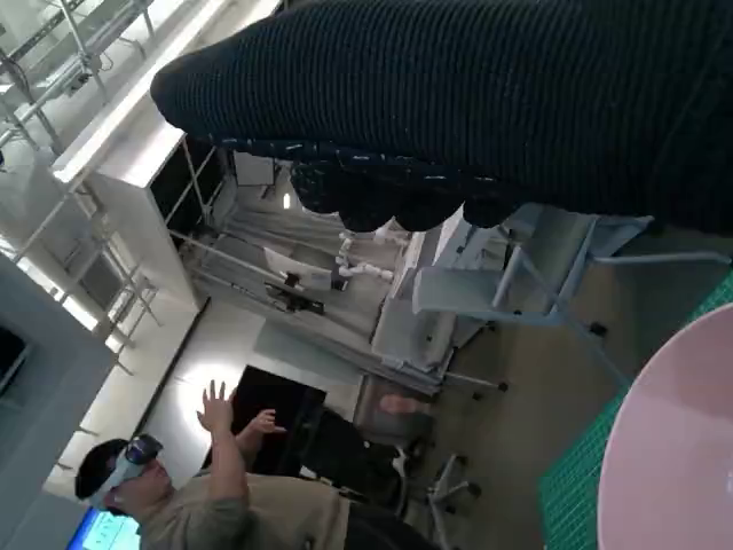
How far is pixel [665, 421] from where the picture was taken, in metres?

I'd say 0.280 metres.

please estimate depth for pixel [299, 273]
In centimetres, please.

Roughly 359.9 centimetres from the viewpoint.

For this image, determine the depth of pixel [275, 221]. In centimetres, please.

Estimated at 472.2 centimetres.

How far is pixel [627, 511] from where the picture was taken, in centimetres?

That's 28.2 centimetres.

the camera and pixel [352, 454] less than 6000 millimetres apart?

yes

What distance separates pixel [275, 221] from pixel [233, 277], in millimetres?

Around 769 millimetres.

